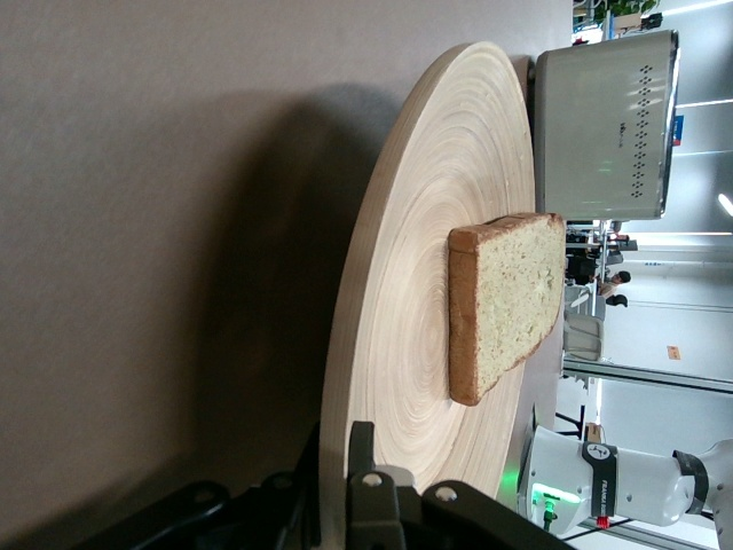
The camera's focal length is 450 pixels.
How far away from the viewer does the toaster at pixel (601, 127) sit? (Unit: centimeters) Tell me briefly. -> 58.4 cm or so.
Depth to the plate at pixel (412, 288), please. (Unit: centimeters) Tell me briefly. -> Roughly 23.2 cm.
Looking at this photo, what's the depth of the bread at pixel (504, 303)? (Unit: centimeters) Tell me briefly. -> 28.9 cm from the camera.
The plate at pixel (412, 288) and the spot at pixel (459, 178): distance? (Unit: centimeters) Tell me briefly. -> It's about 6.9 cm.
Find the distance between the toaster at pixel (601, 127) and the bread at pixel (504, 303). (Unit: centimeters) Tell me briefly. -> The distance is about 42.7 cm.
